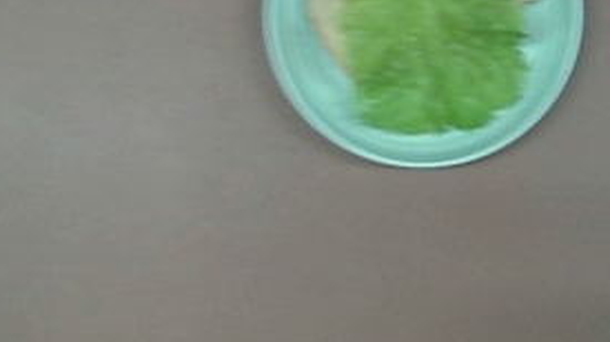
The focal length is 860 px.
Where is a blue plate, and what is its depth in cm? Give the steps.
Location: (309, 76)
Opposite edges: (262, 12), (582, 12)
Span in pixels = 582 - 262 = 320 px
True span: about 20.3 cm
Distance = focal length * true span / span in pixels = 860 * 20.3 / 320 = 54.6 cm
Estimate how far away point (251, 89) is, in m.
0.581
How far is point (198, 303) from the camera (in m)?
0.585
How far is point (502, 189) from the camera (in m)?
0.567
